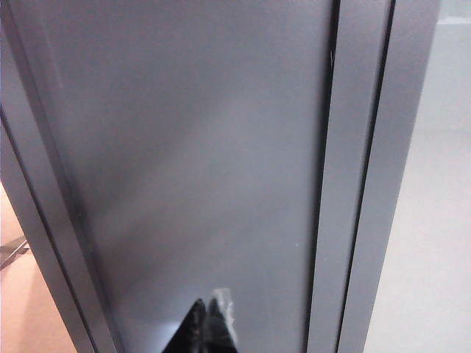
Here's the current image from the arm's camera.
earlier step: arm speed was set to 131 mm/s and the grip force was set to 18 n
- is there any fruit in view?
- no, no fruit here
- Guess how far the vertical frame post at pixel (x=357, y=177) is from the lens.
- The vertical frame post at pixel (x=357, y=177) appears at a camera distance of 25.7 centimeters.
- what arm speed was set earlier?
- the arm speed was set to 131 mm/s.
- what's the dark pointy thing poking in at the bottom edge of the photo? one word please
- gripper
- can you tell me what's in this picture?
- a close-up of a smooth grey panel with grey upright strips on both sides, a pale wall to the right and a dark pointed tip at the bottom.
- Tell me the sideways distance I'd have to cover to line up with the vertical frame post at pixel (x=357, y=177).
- Centering the tool tip on the vertical frame post at pixel (x=357, y=177) calls for a sideways translation of 9.6 centimeters right.
